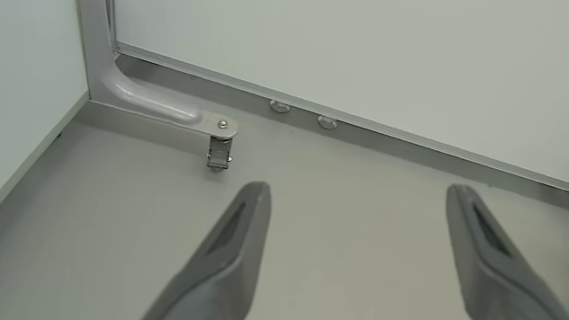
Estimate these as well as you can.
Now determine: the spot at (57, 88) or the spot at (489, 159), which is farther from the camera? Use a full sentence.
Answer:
Depth comparison of the spot at (57, 88) and the spot at (489, 159): the farther is the spot at (489, 159).
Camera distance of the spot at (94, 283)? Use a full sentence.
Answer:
The camera is separated from the spot at (94, 283) by 0.541 meters.
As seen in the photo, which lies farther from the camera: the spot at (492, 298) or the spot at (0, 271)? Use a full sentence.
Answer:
Between the spot at (492, 298) and the spot at (0, 271), the one lying at greater depth is the spot at (0, 271).
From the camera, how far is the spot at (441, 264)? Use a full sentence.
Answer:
The spot at (441, 264) appears at a camera distance of 0.659 meters.
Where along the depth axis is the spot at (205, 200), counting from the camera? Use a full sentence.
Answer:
The spot at (205, 200) has a depth from the camera of 0.656 meters.
